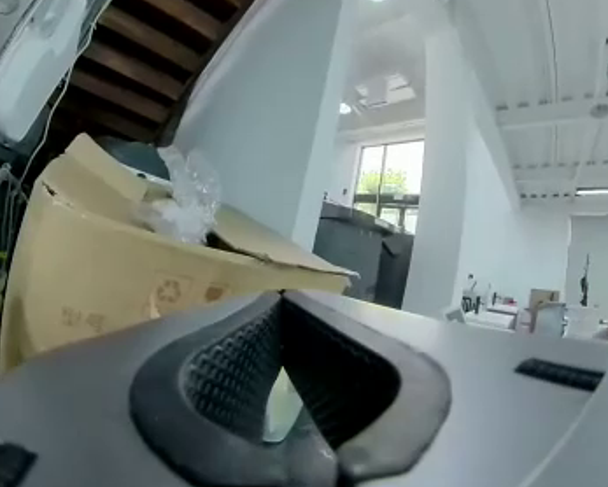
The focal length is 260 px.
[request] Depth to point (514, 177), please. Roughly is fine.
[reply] approx. 4.0 m
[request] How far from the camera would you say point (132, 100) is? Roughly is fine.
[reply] approx. 1.5 m
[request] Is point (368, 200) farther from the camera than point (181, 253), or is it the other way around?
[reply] point (368, 200)
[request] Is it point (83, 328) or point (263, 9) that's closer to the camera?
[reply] point (83, 328)
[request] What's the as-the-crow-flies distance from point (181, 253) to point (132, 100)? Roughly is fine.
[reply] approx. 1.9 m
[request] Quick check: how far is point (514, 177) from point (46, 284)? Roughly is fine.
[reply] approx. 5.6 m
